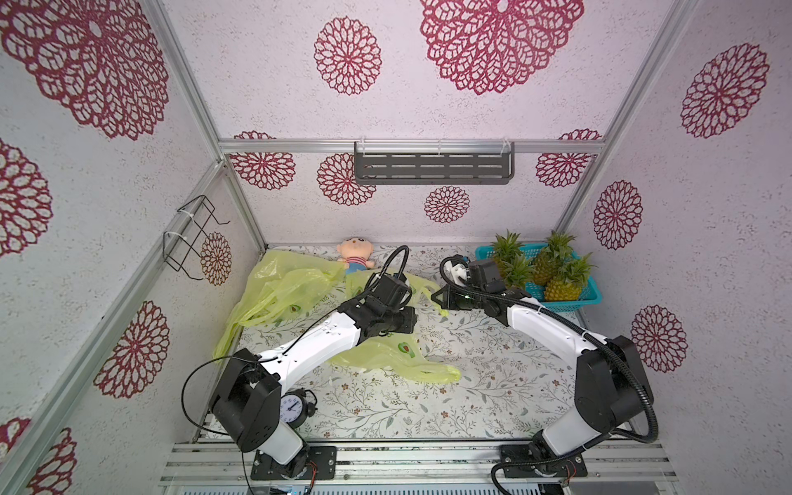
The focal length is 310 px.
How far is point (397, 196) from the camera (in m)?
1.120
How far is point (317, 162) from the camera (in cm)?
100.5
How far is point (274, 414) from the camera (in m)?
0.456
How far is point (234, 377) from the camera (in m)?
0.445
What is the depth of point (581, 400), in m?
0.492
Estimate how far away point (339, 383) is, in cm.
89.1
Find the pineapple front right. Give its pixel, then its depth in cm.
(567, 285), 95.2 cm
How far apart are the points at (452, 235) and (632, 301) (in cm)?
63.2
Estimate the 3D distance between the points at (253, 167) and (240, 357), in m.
0.777
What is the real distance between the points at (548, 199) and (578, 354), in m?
0.819
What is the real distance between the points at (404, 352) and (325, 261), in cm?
43.0
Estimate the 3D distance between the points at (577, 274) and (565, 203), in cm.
35.6
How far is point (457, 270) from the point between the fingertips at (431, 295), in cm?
11.1
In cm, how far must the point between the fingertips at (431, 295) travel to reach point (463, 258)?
14.5
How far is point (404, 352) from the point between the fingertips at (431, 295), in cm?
17.6
